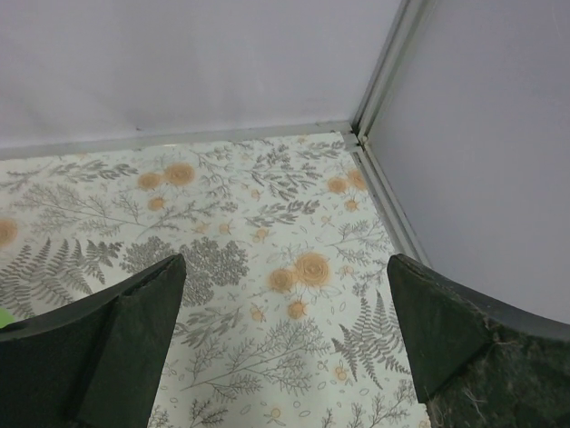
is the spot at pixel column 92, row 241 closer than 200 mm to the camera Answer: no
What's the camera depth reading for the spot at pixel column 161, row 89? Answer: 475 mm
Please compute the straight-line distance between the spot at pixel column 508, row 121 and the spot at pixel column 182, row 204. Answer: 385 mm
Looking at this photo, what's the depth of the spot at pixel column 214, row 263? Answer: 421 mm
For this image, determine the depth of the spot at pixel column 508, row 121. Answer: 361 mm
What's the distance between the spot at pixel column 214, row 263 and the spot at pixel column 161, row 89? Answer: 245 mm
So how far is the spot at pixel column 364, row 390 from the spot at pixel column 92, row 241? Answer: 347 mm
